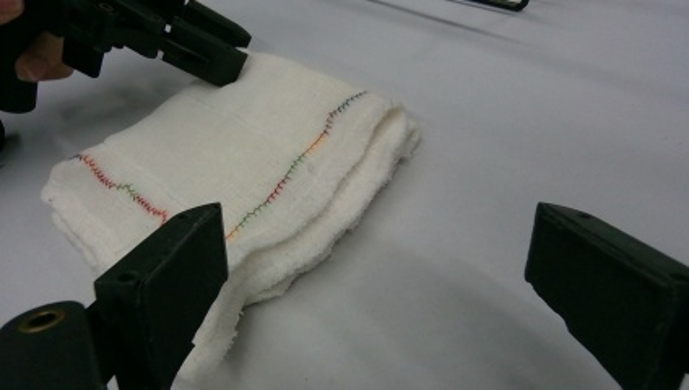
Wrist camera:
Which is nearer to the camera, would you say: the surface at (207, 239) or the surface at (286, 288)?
the surface at (207, 239)
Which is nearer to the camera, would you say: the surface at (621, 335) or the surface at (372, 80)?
the surface at (621, 335)
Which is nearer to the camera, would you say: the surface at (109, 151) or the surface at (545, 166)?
the surface at (545, 166)
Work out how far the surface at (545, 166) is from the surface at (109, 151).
210 millimeters
